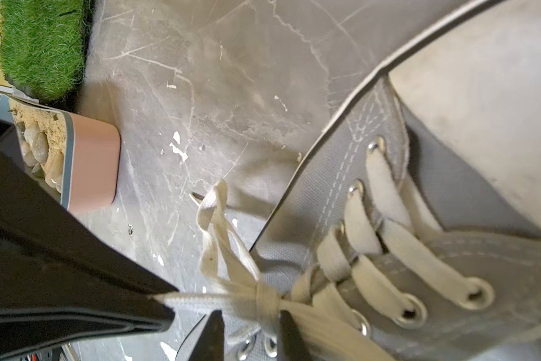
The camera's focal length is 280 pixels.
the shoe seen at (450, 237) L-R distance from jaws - right: 5.6 centimetres
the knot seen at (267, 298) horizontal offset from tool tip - right: 0.8 centimetres
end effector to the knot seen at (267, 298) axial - 0.8 centimetres
